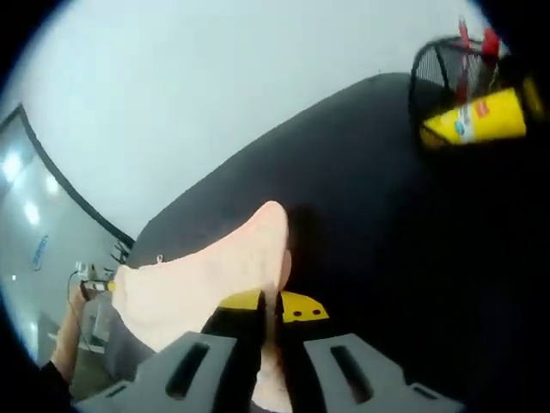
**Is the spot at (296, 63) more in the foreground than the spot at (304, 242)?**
no

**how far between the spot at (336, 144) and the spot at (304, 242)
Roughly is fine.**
about 0.14m

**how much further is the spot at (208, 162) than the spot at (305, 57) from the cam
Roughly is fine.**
about 0.22m

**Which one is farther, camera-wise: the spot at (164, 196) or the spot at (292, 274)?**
the spot at (164, 196)

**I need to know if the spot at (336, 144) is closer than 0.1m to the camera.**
no

